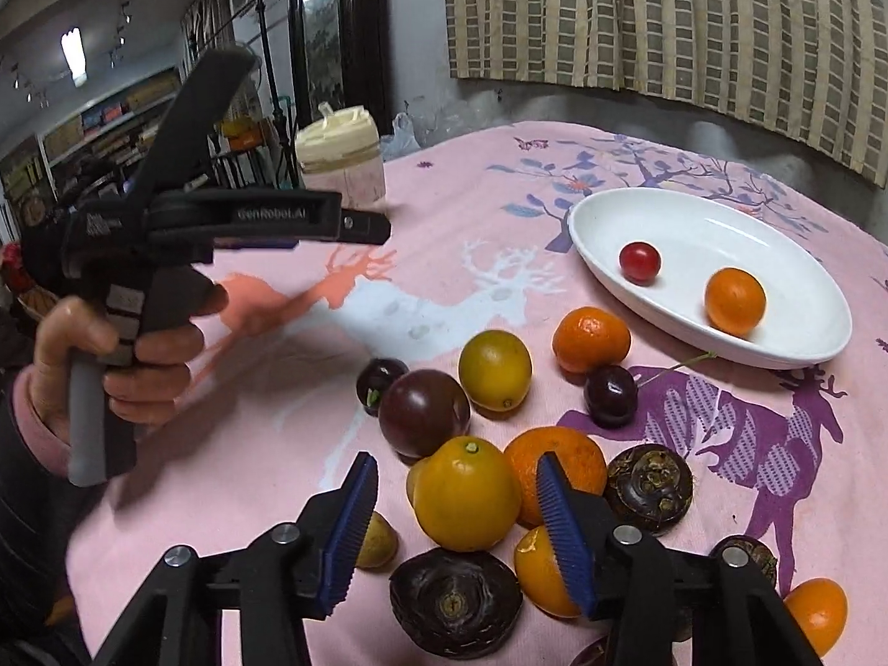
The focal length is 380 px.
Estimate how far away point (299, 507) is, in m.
0.16
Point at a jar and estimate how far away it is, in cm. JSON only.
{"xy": [339, 158], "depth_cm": 29.0}
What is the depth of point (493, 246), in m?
0.31
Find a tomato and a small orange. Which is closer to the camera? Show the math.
Tomato: pixel (640, 259), depth: about 24.1 cm
Small orange: pixel (592, 337), depth: about 18.4 cm
Compare the depths: 18.4 < 24.1
Answer: small orange
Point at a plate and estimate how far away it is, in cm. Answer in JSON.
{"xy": [698, 237], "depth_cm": 30.6}
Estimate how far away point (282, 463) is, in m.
0.18
